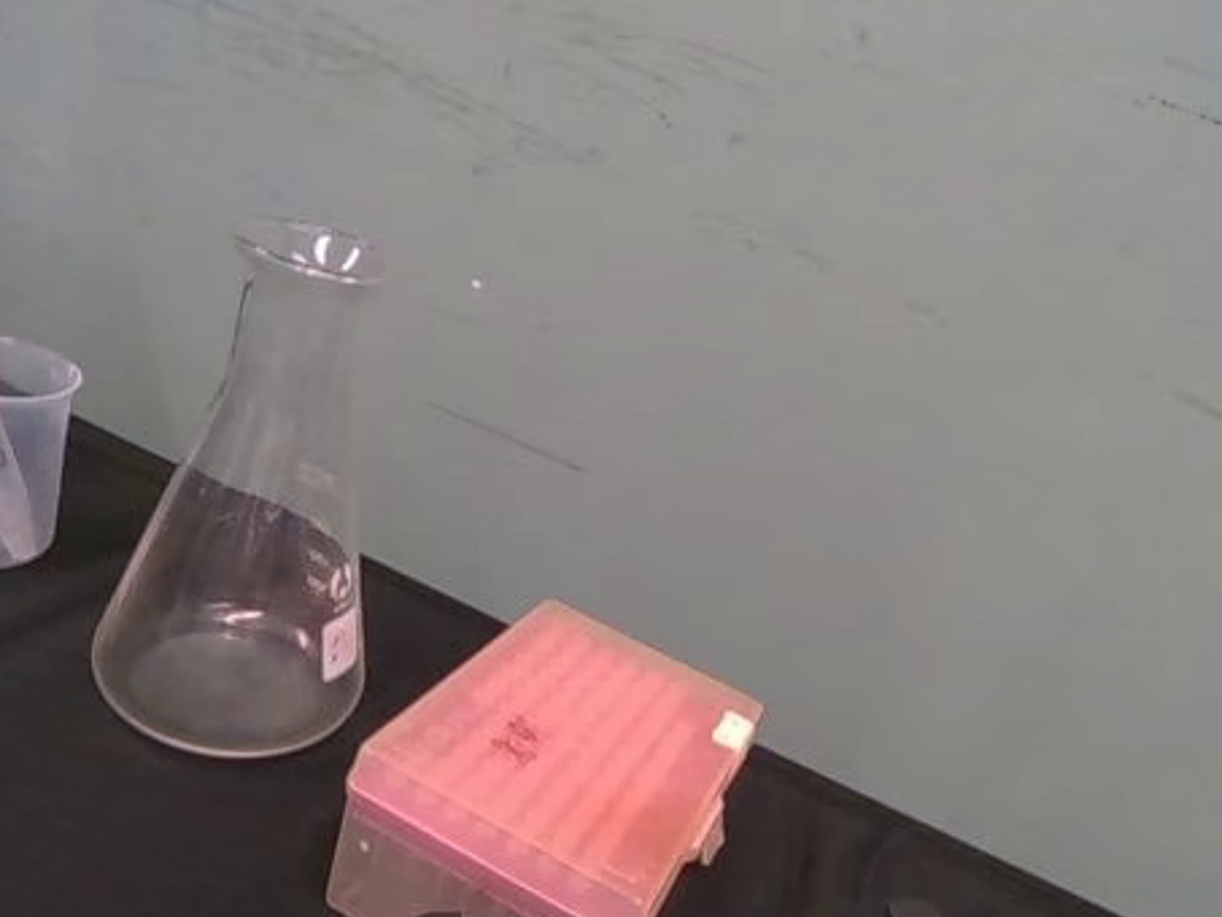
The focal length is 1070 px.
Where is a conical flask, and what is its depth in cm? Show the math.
Pixel: (227, 645)
Edge pixels: (197, 750), (374, 249)
Span in pixels = √((374 - 197)² + (750 - 249)²) = 531 px
Physical span ≈ 15.5 cm
Depth = focal length · physical span / span in pixels = 1070 · 15.5 / 531 = 31.2 cm
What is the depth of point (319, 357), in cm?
28.5
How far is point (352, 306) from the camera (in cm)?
28.1
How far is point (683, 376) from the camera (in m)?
0.642
